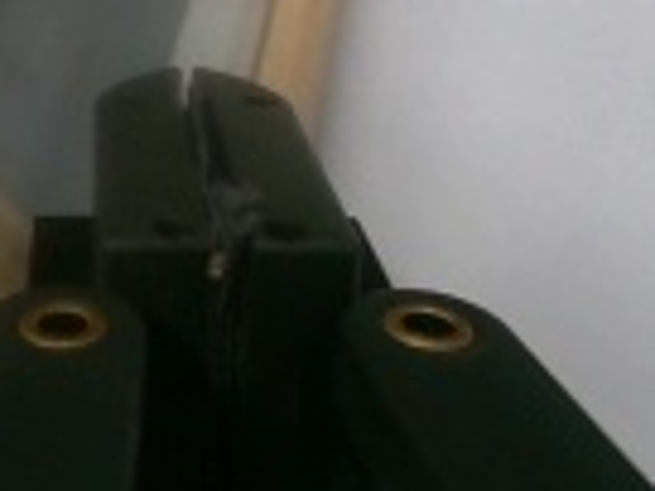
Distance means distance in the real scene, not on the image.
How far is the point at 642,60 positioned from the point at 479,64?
26 mm

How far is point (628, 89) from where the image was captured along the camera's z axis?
183 millimetres

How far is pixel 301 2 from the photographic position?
0.551ft

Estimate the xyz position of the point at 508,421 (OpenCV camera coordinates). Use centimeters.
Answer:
(1.0, 1.0, 6.7)

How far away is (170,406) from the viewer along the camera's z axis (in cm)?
8.1

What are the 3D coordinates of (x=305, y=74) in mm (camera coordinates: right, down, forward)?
(-4, -26, 163)

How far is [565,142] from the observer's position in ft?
0.583

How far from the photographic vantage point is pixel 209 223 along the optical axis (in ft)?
0.268

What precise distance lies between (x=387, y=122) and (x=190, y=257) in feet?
0.341

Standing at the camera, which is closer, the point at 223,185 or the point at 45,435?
the point at 45,435

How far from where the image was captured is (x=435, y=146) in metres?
0.176

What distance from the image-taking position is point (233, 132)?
0.096 meters

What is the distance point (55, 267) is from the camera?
86 mm

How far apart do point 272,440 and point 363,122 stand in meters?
0.101

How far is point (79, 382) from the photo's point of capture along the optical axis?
6.5 centimetres

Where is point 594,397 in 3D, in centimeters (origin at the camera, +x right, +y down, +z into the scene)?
(3.4, 2.0, 15.7)

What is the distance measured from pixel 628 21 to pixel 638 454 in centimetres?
7.6
